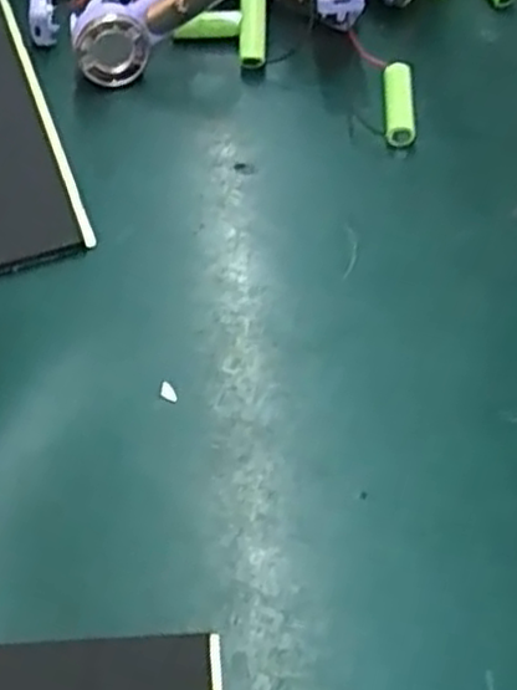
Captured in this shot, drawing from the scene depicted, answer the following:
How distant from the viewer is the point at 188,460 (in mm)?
359

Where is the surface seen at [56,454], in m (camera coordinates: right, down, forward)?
(-0.082, 0.044, 0.359)

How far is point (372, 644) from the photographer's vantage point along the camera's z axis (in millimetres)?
317

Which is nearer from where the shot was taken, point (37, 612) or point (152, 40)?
point (37, 612)

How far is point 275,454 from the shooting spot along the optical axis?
1.176 feet

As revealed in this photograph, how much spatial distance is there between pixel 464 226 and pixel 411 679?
0.693 feet

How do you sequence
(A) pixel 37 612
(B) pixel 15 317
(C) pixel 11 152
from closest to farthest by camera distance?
(A) pixel 37 612, (B) pixel 15 317, (C) pixel 11 152

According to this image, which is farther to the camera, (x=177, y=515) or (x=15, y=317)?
(x=15, y=317)

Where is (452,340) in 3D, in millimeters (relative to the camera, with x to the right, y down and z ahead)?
(84, -2, 383)

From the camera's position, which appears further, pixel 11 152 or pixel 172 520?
pixel 11 152

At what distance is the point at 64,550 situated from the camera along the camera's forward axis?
13.25 inches

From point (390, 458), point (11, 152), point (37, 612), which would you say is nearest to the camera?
point (37, 612)

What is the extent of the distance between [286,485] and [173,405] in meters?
0.059

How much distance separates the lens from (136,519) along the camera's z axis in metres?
0.345

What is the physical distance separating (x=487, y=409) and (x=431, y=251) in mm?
85

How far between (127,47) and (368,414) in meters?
0.239

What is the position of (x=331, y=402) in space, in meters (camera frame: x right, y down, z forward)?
(0.030, 0.024, 0.369)

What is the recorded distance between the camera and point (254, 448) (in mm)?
360

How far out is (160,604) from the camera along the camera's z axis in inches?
12.77

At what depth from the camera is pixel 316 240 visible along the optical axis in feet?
1.365

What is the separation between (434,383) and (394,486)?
5.0 cm

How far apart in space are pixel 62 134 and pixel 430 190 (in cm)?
19.1

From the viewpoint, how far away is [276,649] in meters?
0.316
